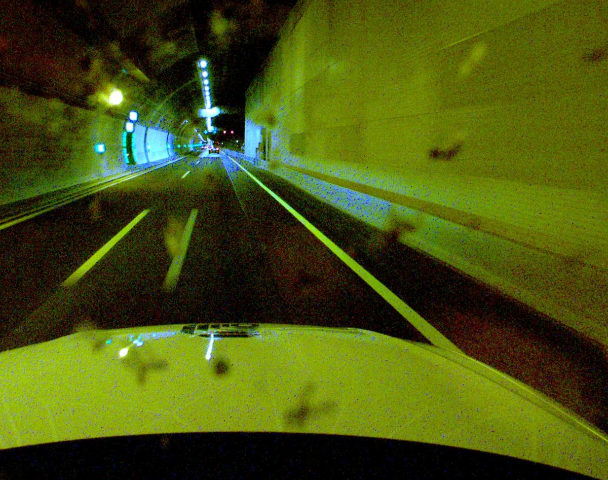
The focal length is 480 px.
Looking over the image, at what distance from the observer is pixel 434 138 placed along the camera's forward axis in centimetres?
858

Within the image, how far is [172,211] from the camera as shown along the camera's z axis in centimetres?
1081

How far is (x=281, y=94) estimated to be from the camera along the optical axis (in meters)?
27.1

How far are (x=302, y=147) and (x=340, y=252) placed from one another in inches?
570

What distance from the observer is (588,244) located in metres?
5.50

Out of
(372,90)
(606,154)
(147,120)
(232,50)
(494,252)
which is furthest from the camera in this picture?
(147,120)

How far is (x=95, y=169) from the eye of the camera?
20023 millimetres

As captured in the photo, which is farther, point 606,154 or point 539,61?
point 539,61

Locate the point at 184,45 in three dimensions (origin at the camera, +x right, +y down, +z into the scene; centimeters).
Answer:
(-627, -999, 2320)

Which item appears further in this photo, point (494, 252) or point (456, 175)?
point (456, 175)

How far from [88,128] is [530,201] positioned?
17.9 m

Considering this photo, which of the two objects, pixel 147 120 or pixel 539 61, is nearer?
pixel 539 61

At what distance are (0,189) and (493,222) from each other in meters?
10.9

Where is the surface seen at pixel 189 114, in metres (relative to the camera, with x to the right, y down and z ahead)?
(-16.41, -17.42, 65.04)

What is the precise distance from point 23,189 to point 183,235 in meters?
7.27

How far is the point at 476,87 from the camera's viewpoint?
7151 millimetres

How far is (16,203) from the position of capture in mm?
11213

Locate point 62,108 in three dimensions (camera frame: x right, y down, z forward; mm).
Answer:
(-8544, -4453, 15244)

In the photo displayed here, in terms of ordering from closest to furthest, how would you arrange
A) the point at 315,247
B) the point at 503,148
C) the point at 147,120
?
the point at 503,148
the point at 315,247
the point at 147,120

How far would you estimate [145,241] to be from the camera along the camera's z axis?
744 centimetres

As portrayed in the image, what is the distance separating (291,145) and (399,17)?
14464mm

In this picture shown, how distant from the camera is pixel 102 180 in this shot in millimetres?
18882

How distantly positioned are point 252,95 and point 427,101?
1635 inches
